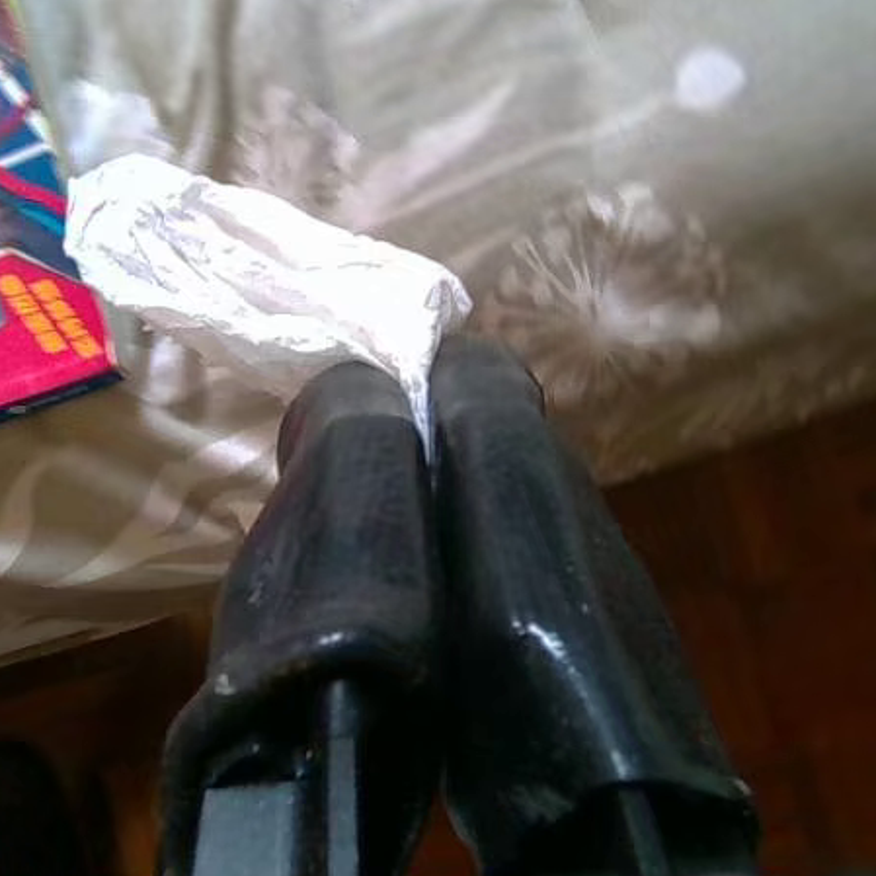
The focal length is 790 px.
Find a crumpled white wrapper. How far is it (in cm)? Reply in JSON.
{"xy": [254, 287], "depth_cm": 10.4}
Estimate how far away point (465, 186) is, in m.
0.257
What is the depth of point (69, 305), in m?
0.239
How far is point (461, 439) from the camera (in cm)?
6.8
